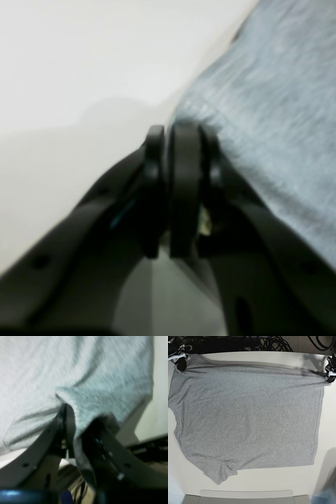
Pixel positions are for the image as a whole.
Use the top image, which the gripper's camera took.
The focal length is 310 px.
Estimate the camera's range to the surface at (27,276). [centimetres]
6.0 centimetres
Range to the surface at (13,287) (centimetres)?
5.7 centimetres
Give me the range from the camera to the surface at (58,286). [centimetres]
5.7 centimetres
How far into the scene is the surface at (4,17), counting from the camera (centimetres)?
13.3 centimetres
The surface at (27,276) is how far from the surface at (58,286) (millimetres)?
7 millimetres
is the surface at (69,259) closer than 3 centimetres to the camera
no
